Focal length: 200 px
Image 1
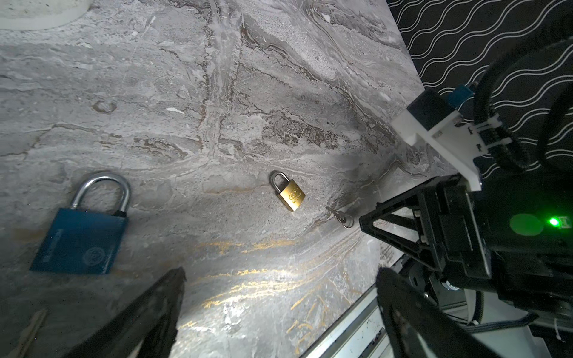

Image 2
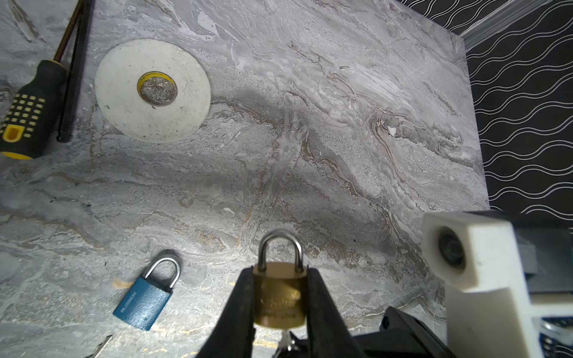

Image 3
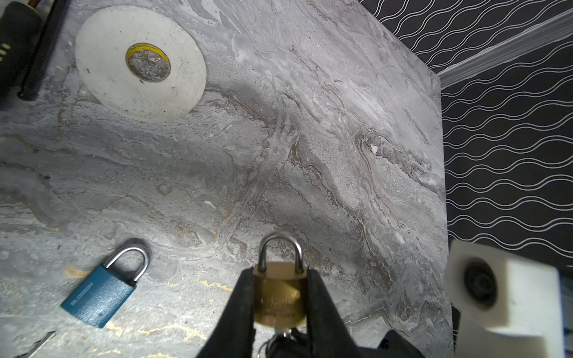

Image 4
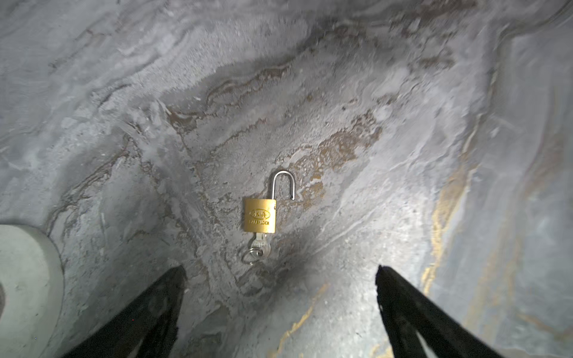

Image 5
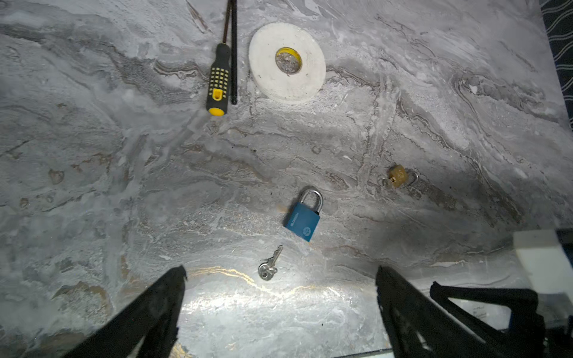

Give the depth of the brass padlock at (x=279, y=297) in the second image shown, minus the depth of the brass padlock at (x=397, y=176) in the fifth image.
-22.9 cm.
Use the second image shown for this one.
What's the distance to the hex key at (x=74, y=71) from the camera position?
21.2 cm.
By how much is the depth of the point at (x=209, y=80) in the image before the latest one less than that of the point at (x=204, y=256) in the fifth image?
3.4 cm.
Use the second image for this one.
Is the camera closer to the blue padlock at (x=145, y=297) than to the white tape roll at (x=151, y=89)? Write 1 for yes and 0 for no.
1
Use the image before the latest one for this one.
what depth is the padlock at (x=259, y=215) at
15.4 cm.
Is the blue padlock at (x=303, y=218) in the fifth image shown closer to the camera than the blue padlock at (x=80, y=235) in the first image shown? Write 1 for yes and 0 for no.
0
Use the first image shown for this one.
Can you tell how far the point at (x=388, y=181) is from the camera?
32.9 cm.
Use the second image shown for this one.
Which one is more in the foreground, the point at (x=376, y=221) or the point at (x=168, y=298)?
The point at (x=168, y=298).
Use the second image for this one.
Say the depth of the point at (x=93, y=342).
18.8 cm.
